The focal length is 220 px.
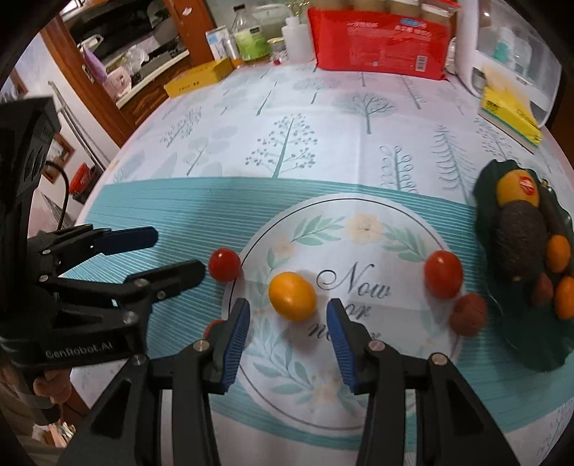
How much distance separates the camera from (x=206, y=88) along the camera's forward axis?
0.420 m

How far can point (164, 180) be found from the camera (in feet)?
0.888

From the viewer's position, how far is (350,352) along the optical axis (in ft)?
0.246

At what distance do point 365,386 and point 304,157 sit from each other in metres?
0.223

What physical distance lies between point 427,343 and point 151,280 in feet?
0.623

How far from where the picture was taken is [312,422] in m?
0.122

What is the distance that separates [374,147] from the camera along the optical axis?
0.219m

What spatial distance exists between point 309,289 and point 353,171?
135 millimetres

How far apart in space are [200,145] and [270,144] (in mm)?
118

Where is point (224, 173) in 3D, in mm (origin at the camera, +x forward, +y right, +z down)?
(244, -76, -88)

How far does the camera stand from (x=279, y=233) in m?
0.194

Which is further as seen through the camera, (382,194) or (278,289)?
(382,194)

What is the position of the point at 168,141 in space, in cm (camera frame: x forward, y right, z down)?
(32.6, -22.1, -19.5)

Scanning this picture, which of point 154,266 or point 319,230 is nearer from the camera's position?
point 319,230

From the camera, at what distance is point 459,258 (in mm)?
149

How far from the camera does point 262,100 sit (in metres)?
0.313

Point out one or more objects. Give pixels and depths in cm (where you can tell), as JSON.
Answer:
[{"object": "dark green dish", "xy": [484, 194]}, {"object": "round flowery mat", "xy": [358, 229], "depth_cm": 18.0}, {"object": "small orange fruit", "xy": [292, 296], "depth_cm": 14.0}]
